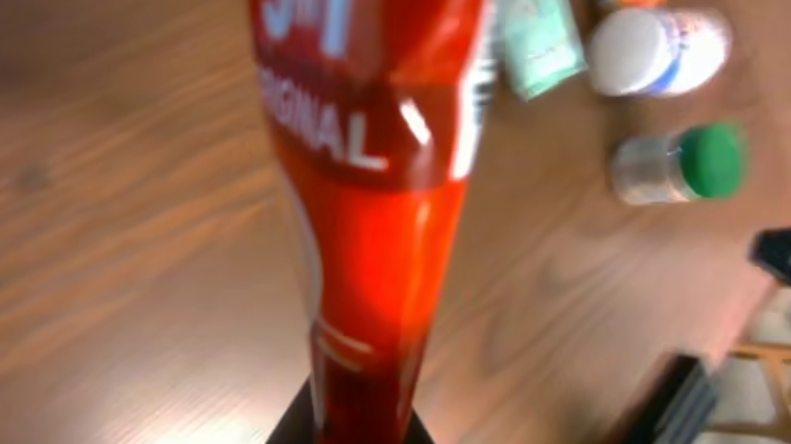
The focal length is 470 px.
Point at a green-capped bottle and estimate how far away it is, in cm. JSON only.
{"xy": [679, 165], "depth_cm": 40.6}
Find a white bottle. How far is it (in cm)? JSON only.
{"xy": [661, 45], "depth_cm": 39.8}
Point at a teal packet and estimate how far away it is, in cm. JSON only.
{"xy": [539, 32], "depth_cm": 39.3}
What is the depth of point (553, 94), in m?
0.44
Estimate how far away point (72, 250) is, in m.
0.26
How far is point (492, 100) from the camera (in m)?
0.40
